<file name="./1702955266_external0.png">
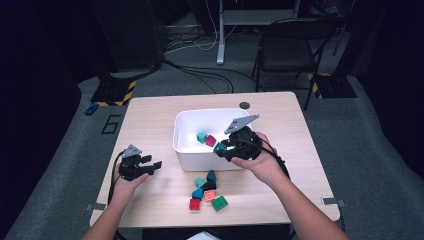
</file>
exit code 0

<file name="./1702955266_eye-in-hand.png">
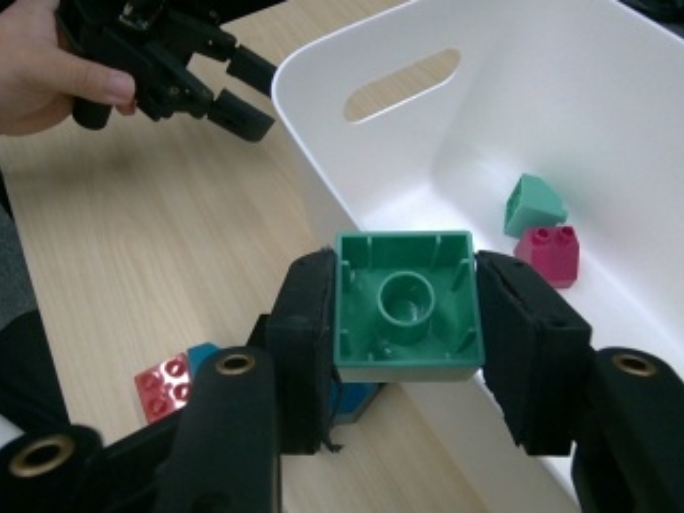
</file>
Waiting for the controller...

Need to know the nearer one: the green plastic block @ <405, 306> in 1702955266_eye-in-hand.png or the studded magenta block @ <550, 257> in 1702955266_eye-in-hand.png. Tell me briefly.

The green plastic block, by the look of it.

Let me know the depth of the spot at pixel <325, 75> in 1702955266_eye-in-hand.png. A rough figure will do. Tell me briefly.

Around 24 centimeters.

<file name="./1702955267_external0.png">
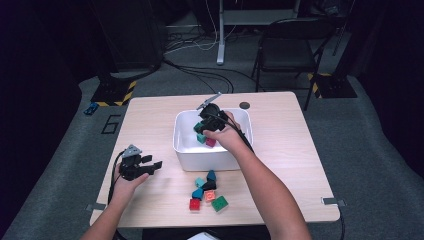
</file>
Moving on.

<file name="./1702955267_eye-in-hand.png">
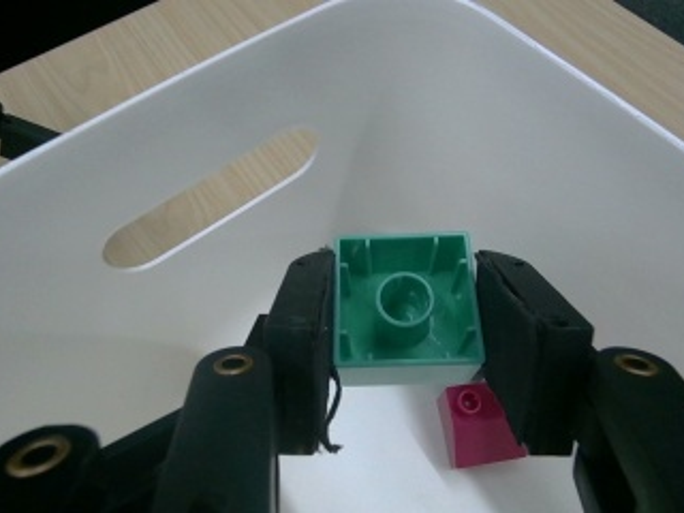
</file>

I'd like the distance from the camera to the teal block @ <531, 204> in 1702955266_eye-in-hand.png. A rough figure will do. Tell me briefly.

I'd say 30 centimeters.

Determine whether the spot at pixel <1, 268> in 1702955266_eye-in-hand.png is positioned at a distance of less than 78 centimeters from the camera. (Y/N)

N

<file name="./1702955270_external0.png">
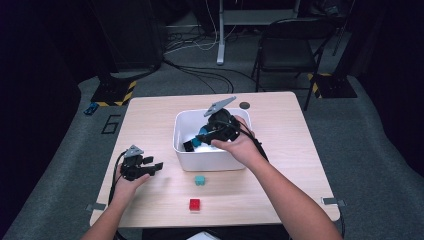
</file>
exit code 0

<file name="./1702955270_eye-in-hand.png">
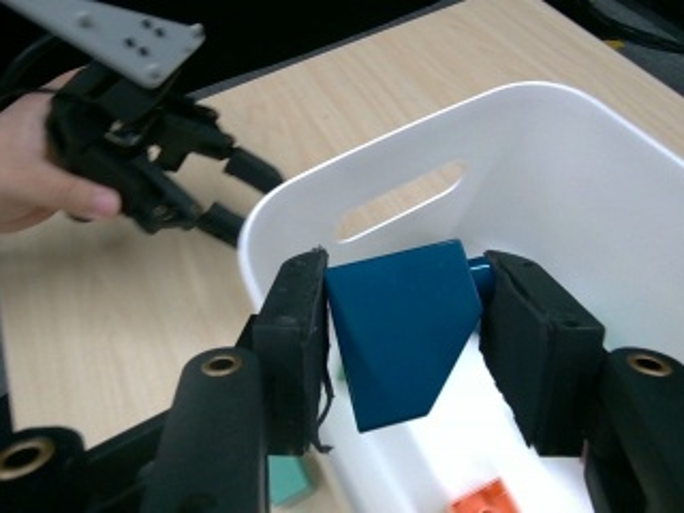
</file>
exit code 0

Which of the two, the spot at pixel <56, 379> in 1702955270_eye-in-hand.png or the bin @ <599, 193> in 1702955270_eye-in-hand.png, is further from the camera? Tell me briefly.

The spot at pixel <56, 379> in 1702955270_eye-in-hand.png is farther.

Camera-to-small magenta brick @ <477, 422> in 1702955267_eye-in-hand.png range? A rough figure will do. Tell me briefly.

The depth is 18 centimeters.

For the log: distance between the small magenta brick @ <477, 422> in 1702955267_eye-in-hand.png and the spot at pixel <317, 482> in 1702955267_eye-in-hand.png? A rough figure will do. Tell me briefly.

Straight line: 8 centimeters.

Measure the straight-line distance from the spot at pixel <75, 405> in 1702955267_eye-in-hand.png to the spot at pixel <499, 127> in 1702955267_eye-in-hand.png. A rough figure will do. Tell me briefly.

They're about 17 centimeters apart.

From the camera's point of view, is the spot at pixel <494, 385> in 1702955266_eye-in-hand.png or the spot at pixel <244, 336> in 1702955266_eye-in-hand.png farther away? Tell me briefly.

My answer is the spot at pixel <244, 336> in 1702955266_eye-in-hand.png.

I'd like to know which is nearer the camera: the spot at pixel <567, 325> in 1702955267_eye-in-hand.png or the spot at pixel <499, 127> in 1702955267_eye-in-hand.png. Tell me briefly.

Going with the spot at pixel <567, 325> in 1702955267_eye-in-hand.png.

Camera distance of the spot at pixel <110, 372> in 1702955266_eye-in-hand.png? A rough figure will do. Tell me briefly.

Close to 30 centimeters.

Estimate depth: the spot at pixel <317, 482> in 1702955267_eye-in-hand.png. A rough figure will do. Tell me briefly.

Approximately 21 centimeters.

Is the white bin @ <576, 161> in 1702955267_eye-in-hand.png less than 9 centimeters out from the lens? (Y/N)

N

